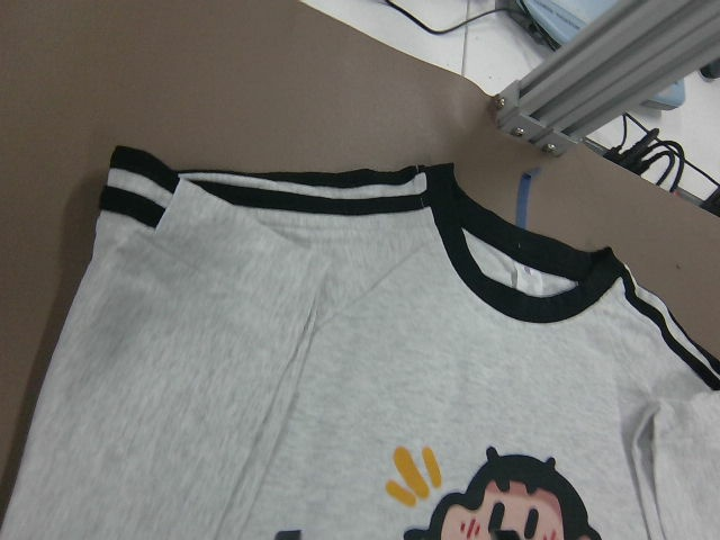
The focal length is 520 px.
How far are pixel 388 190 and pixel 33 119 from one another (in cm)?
19.6

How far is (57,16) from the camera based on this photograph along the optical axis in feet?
0.89

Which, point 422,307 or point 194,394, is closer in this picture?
point 194,394

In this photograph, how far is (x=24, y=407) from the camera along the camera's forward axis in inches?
8.71

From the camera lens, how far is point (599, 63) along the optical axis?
0.33 m

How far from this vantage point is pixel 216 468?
0.24 m

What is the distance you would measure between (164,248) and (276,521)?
14.3 cm

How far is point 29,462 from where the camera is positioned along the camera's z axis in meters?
0.21

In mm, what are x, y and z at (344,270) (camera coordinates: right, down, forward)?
(-9, -2, 308)

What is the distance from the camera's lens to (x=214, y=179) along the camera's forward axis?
28.4 centimetres

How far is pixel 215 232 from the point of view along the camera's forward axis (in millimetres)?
270

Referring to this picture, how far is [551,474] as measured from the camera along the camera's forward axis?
0.34 metres

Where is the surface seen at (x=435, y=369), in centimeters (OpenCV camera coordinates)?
(4.6, 5.9, 31.9)

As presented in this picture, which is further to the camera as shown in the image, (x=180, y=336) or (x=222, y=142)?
(x=222, y=142)

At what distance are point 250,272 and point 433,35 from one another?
15.75 inches

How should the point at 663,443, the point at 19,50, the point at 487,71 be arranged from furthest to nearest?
1. the point at 487,71
2. the point at 663,443
3. the point at 19,50

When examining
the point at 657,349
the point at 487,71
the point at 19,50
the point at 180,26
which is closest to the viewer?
the point at 19,50

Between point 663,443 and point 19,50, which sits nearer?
point 19,50

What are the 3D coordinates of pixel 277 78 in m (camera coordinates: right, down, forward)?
(-0.052, -0.121, 0.325)

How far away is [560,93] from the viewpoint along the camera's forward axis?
36.2 centimetres

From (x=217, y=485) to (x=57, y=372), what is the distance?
0.09 metres

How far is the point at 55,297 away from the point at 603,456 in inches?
13.83

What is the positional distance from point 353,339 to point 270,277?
0.06m
